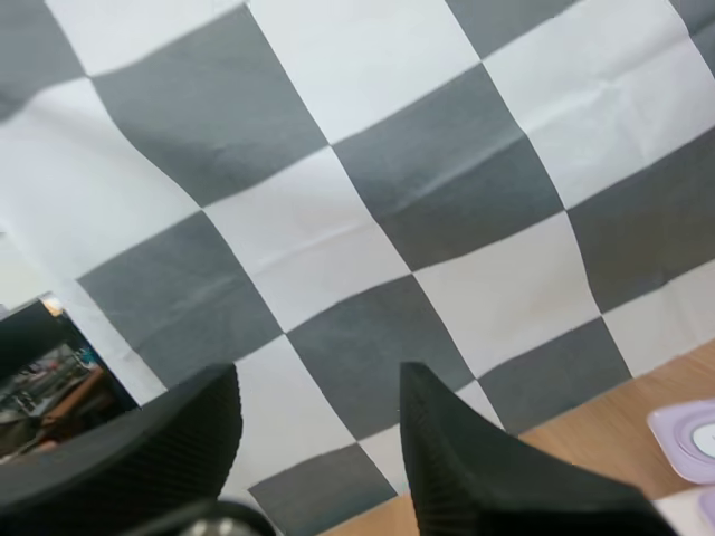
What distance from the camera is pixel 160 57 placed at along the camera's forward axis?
0.380 meters

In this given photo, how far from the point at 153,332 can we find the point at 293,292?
0.505 ft

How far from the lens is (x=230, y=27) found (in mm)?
372

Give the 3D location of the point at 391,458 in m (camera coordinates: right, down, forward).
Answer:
(0.030, 0.222, 0.502)

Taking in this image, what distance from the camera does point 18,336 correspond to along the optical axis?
2.545 metres

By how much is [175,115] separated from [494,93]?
283 millimetres

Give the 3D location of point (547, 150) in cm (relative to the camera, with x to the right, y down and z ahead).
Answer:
(16.0, -10.3, 37.9)

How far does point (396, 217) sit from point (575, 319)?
0.744 ft

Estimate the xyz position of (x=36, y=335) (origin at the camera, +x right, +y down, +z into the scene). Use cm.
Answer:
(-203.1, 42.3, 265.3)

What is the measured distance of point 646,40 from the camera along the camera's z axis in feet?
1.182

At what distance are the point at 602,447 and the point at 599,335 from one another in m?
0.116

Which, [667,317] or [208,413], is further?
[667,317]

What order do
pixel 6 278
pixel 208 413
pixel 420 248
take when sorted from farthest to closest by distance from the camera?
pixel 6 278 → pixel 420 248 → pixel 208 413

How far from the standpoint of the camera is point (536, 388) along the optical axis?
480mm

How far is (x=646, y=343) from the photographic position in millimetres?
468

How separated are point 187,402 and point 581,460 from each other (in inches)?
18.88

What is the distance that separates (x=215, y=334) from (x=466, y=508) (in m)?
0.433

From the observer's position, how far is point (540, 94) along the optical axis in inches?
14.61

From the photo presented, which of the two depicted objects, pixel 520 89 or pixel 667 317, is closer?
pixel 520 89

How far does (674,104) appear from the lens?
14.59 inches

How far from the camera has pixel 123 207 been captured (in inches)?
16.30

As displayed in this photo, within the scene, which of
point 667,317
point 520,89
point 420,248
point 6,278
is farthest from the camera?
point 6,278

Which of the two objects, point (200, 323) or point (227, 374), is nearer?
point (227, 374)
